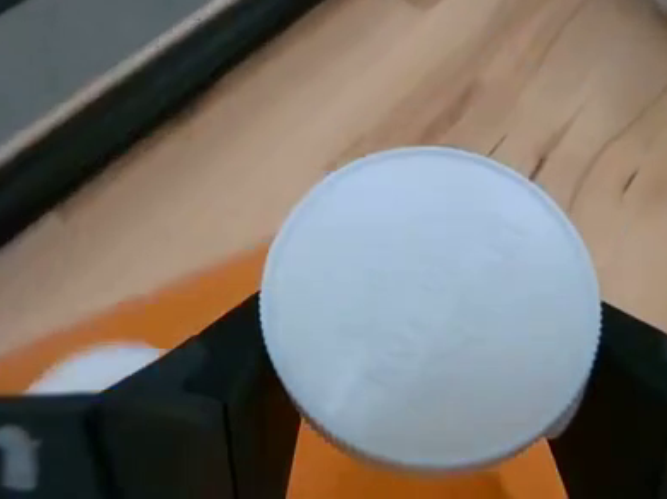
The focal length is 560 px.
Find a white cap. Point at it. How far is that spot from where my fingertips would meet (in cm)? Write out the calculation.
Where the fingertips would meet: at (420, 293), depth ≈ 11.0 cm
White cap: at (430, 303), depth ≈ 7.0 cm
Forward = object depth - fingertip depth = 7.0 - 11.0 = -4.0 cm
Right of the fingertips ≈ -0.2 cm
Down from the fingertips ≈ -0.6 cm
Straight-line distance = √(forward² + right² + down²) = √((-4.0)² + (-0.2)² + (-0.6)²) = 4.0 cm
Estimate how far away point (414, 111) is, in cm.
26.4
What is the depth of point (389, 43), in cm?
28.8
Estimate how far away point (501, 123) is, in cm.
26.1
